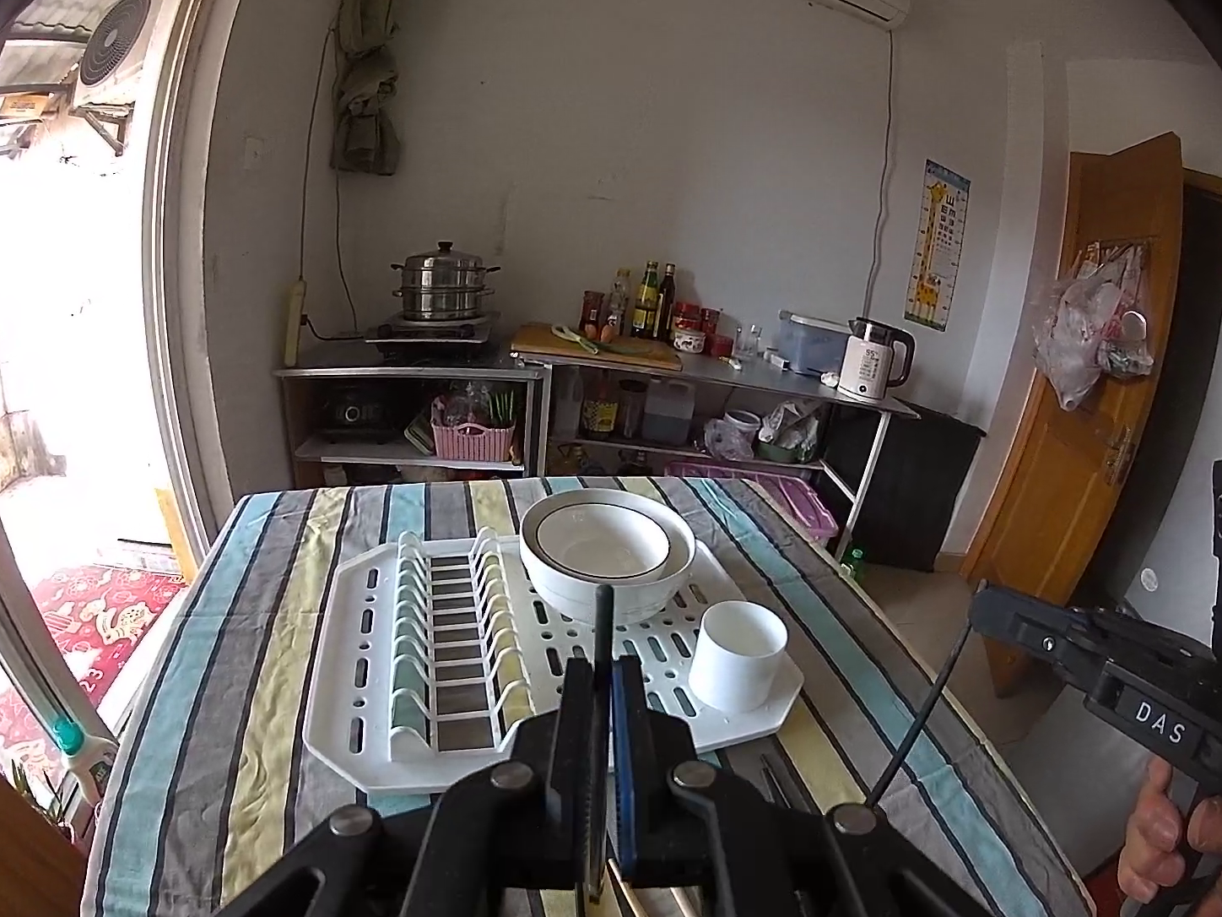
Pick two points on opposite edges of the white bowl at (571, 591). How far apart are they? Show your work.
Real size ≈ 15.0 cm
Edges: (521, 556), (694, 556)
Size in pixels = 694 - 521 = 173 px
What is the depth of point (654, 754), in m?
0.08
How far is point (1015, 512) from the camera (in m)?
1.59
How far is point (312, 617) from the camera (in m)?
0.43
